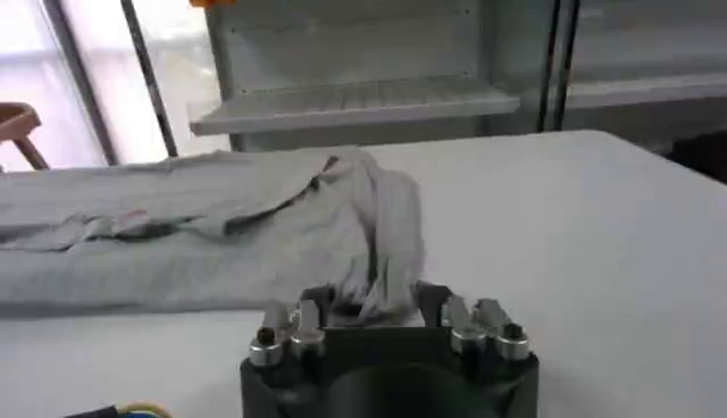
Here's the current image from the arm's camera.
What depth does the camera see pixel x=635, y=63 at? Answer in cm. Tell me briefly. 129.7 cm.
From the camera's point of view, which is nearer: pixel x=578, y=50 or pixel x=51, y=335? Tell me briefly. Closer: pixel x=51, y=335
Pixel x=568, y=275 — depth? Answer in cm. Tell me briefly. It's 23.8 cm away.
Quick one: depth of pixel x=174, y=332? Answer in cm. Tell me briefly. 21.8 cm or so.
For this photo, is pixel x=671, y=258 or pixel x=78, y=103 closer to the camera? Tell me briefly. Going with pixel x=671, y=258.
